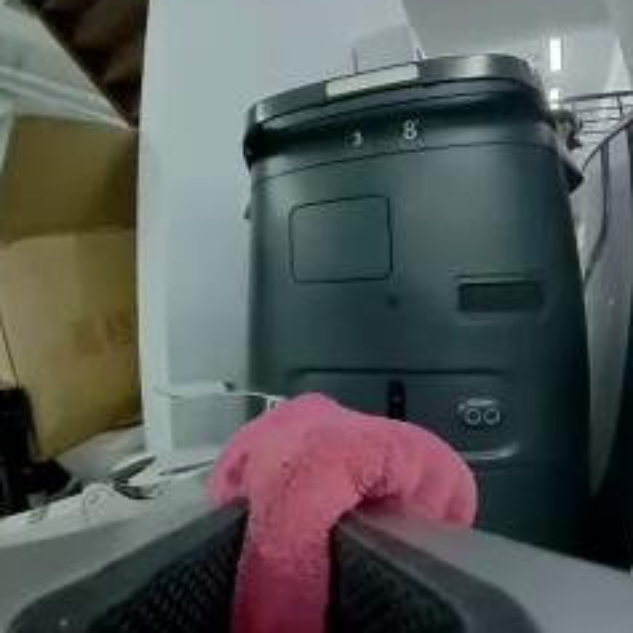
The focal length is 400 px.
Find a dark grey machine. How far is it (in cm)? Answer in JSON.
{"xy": [420, 289], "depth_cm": 53.4}
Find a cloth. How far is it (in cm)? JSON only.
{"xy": [295, 556], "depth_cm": 9.5}
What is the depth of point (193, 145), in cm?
82.8
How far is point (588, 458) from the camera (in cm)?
49.3
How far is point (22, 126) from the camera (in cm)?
60.2
